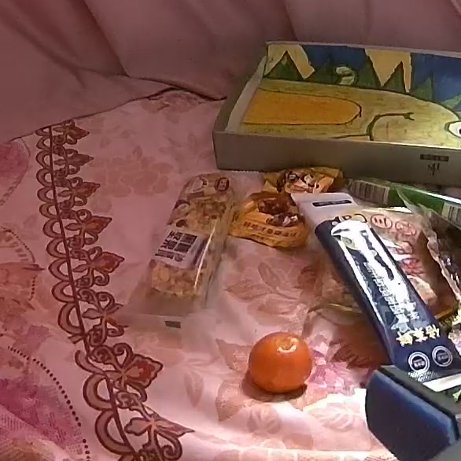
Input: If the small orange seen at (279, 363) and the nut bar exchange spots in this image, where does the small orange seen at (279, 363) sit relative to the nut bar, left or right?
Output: left
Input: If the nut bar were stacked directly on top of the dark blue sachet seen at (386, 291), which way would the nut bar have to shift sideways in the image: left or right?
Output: right
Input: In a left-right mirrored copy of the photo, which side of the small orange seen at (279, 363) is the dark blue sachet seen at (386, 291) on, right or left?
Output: left
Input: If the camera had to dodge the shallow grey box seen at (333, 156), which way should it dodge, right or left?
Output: left
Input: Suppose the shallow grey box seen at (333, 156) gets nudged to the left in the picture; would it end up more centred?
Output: yes
